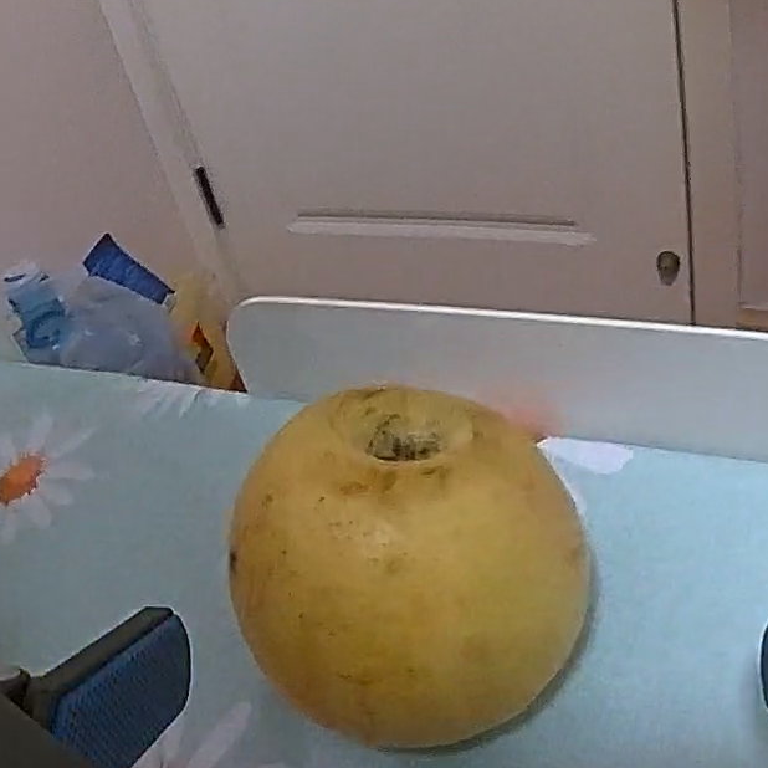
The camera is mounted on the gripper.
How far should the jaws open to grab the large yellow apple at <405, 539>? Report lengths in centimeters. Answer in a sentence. My estimate is 6.7 cm.
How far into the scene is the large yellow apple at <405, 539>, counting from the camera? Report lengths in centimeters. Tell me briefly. Roughly 15.5 cm.
